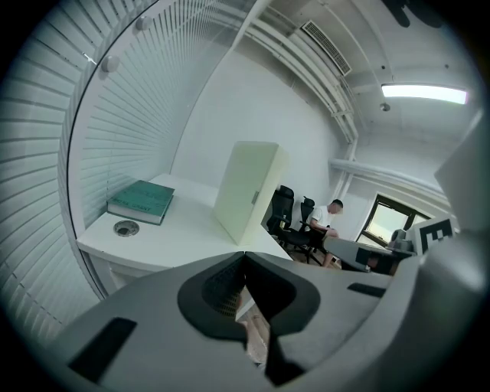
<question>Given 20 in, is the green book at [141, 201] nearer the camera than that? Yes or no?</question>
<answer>Yes</answer>
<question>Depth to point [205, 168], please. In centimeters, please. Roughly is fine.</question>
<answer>131 cm</answer>
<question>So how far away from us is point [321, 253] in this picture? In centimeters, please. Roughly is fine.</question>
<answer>228 cm</answer>
